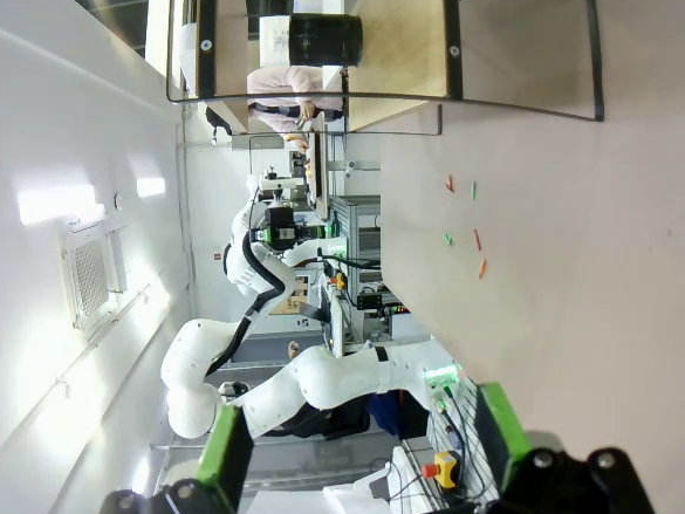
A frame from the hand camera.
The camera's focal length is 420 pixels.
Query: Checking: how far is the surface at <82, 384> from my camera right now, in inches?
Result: 97 inches or so.
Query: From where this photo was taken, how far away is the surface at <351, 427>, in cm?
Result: The depth is 302 centimetres.
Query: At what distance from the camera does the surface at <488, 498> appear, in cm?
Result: It's 81 centimetres away.
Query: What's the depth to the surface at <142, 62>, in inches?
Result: Roughly 150 inches from the viewpoint.
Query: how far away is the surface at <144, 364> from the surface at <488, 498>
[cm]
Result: About 390 centimetres apart.
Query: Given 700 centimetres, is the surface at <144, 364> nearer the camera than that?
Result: yes
